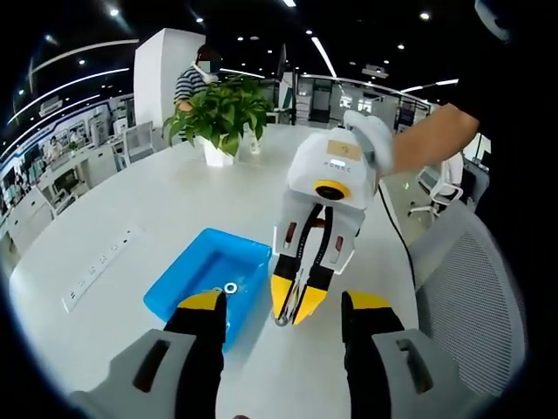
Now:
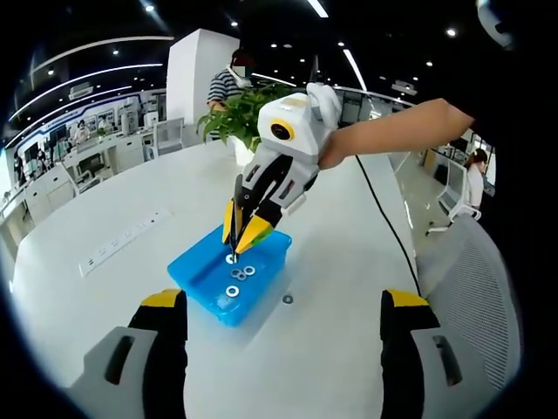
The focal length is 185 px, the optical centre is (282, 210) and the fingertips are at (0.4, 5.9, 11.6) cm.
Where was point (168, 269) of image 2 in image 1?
[145, 299]
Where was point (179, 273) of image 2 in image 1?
[156, 301]
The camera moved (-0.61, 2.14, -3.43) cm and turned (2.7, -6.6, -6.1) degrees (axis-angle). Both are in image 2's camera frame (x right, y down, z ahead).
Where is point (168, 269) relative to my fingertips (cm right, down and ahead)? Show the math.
Match in image 1: (145, 299)
Lens distortion: too large to triangulate
Estimated depth: about 21.1 cm
Right of the camera: about -15.8 cm
Down from the camera: about 8.2 cm
From the fingertips = (right, down, depth) - fingertips = (-15.8, 8.2, 21.1) - (0.4, 5.9, 11.6) = (-16.2, 2.3, 9.5) cm
If I closed now, would that point be between the fingertips? no
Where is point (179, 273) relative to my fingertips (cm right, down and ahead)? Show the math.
Match in image 1: (156, 301)
Lens distortion: too large to triangulate
Estimated depth: about 23.1 cm
Right of the camera: about -15.3 cm
Down from the camera: about 9.4 cm
From the fingertips = (right, down, depth) - fingertips = (-15.3, 9.4, 23.1) - (0.4, 5.9, 11.6) = (-15.7, 3.5, 11.5) cm
If I closed now, would that point be between the fingertips? no
